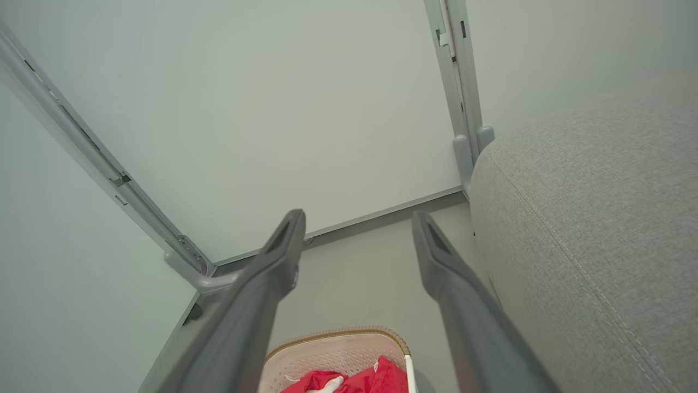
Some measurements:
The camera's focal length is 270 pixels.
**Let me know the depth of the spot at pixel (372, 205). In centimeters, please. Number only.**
85.0

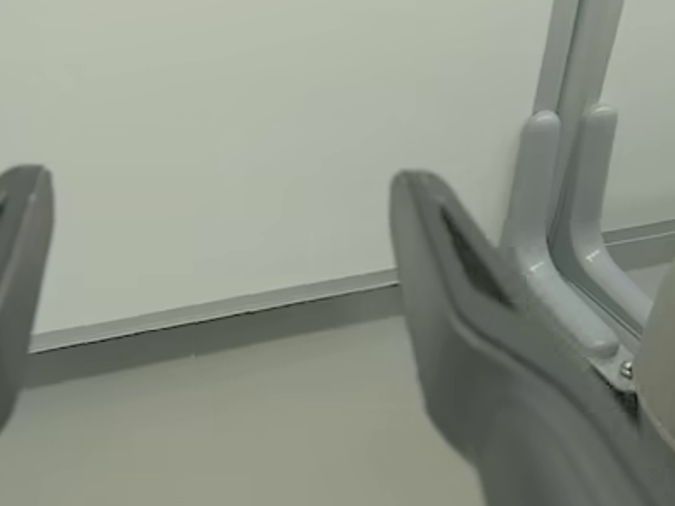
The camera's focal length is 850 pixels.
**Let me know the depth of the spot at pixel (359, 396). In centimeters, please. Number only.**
83.6

